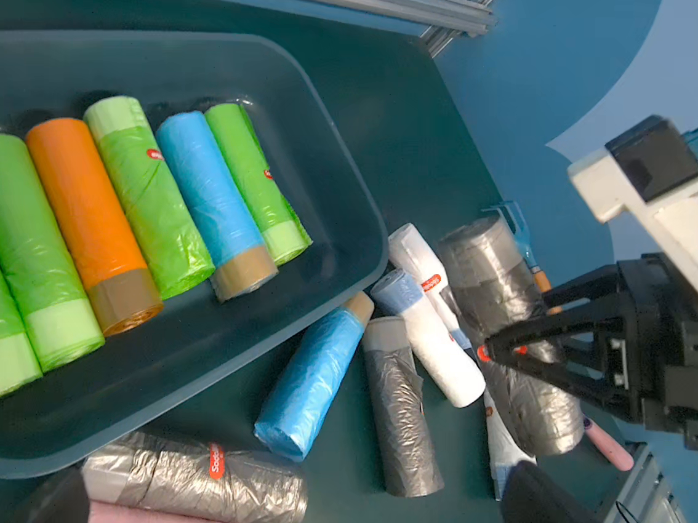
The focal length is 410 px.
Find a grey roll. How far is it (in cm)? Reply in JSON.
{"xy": [396, 383], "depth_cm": 37.6}
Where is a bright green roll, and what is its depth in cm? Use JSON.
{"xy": [228, 119], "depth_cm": 36.3}
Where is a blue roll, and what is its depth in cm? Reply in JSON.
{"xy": [293, 413], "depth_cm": 31.1}
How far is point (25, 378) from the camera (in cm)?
23.3
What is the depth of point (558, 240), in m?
0.65
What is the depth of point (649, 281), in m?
0.22
